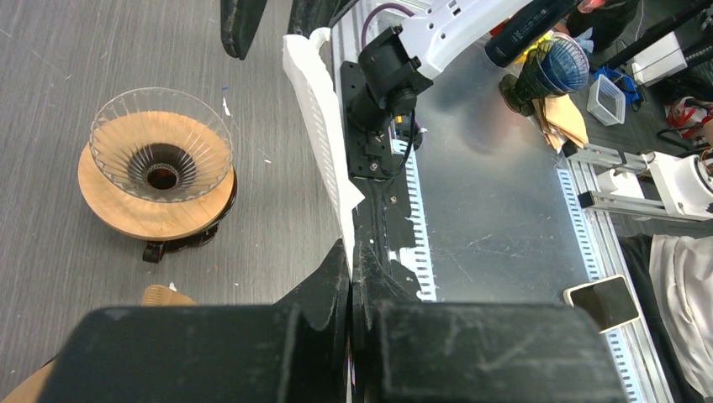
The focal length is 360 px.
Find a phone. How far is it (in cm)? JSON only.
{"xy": [602, 297], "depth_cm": 62.3}
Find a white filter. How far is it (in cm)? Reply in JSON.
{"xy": [303, 65], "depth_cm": 11.3}
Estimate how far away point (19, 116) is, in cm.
36.7
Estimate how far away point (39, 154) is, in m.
0.36
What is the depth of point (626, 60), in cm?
295.8
